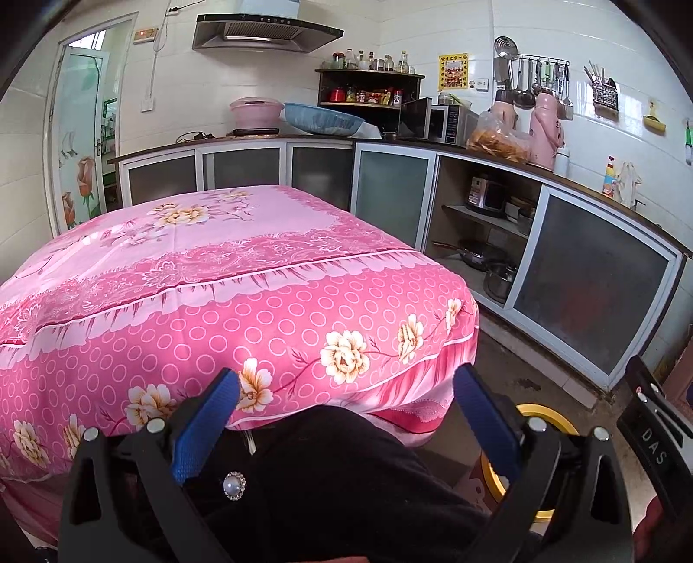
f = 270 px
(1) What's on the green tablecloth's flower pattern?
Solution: The flowered cloth is pink, not green.
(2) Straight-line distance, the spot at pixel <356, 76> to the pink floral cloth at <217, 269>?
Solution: 2208 mm
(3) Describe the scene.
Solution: A kitchen with white tiled walls has a curved counter with frosted-panel cabinets, a range hood and hanging utensils. A large pink floral cloth covers a surface in front of the counter. Two dark gripper jaws with blue pads are in the foreground, near a yellow-rimmed bin.
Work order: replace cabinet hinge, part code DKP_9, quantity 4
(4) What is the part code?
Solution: The part code is DKP_9.
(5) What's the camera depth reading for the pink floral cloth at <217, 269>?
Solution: 285 mm
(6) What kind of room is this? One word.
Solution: Kitchen
